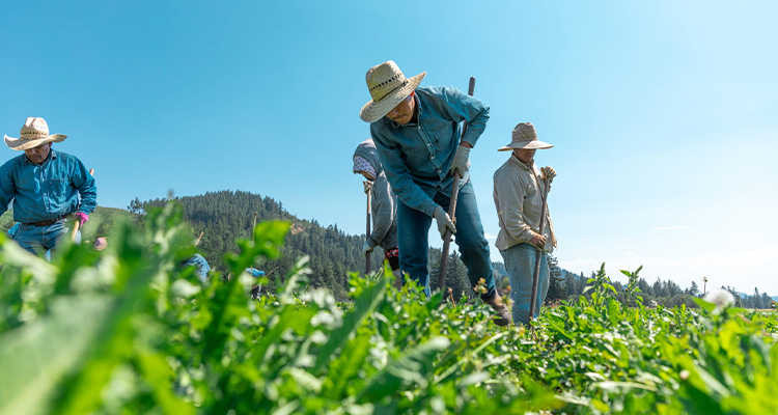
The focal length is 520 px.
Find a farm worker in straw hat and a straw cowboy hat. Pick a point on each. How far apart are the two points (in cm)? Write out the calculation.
Farm worker in straw hat: at (429, 168), depth ≈ 283.1 cm
Straw cowboy hat: at (387, 89), depth ≈ 263.7 cm
Difference in the image plane ≈ 45.2 cm
Depth difference = 283.1 - 263.7 = 19.4 cm
Straight-line distance = sqrt(difference in the image plane^2 + depth difference^2) = sqrt(45.2^2 + 19.4^2) = 49.2 cm
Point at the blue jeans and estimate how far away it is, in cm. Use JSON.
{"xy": [462, 238], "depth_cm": 273.0}
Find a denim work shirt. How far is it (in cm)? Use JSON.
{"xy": [427, 144], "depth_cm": 272.4}
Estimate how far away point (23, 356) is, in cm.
61.8
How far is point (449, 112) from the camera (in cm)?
276.1
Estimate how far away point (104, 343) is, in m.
0.623
